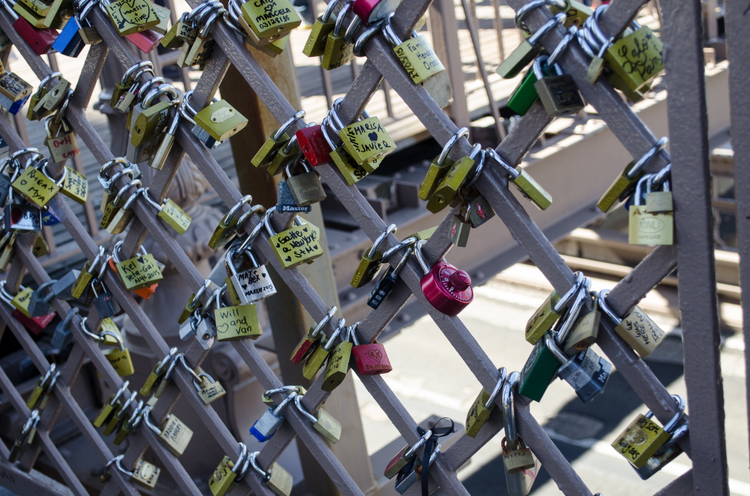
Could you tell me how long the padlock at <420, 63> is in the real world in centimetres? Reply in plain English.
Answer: It measures roughly 8.1 cm.
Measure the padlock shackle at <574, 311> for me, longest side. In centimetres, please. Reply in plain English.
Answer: It comes to about 5.3 cm.
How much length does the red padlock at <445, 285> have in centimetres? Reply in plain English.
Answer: I'd say 6.4 cm.
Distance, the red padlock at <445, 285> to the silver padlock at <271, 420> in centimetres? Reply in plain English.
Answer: Roughly 27.7 cm in a straight line.
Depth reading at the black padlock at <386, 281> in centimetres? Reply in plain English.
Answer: Estimated at 90.1 cm.
